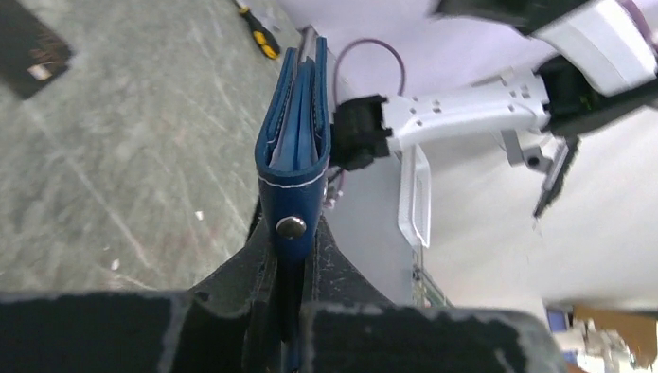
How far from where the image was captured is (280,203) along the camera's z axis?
3.59 inches

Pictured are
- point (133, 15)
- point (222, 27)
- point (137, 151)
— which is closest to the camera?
point (137, 151)

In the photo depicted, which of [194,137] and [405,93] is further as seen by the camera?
[405,93]

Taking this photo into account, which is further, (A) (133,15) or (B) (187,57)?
(B) (187,57)

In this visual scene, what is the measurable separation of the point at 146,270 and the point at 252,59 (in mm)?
340

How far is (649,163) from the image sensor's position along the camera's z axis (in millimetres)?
1248

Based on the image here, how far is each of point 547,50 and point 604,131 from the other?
21.14 inches

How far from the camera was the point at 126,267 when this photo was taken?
0.34m

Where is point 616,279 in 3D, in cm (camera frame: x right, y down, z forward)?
(137.1, 44.3, 198.4)

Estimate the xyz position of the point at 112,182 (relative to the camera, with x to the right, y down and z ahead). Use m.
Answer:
(-0.189, -0.004, 0.348)

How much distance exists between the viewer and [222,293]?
0.252 ft

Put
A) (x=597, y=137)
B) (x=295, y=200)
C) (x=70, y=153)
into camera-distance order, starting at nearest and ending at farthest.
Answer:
(x=295, y=200)
(x=70, y=153)
(x=597, y=137)

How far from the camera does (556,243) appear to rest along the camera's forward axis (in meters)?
1.73

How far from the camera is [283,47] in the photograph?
0.65 m

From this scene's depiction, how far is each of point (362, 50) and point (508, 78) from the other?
0.36 meters

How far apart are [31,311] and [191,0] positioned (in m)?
0.54

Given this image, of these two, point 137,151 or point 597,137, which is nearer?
point 137,151

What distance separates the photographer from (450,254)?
6.156ft

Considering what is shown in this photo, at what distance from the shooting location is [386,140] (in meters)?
0.52

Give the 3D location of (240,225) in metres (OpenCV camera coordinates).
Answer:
(-0.105, 0.046, 0.479)

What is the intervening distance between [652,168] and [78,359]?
1601mm

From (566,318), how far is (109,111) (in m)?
2.56

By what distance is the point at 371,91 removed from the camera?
0.88 meters
